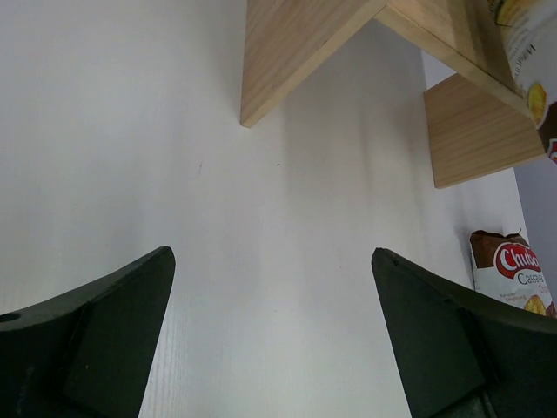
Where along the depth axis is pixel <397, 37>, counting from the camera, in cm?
Approx. 66.1 centimetres.
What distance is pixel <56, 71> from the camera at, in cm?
Approx. 31.7 centimetres.
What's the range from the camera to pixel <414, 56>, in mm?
Approx. 678 millimetres.
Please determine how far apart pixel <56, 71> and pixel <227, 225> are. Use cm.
Approx. 22.0 centimetres.
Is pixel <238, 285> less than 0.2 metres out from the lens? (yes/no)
No.
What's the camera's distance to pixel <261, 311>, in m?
Approx. 0.372 metres.
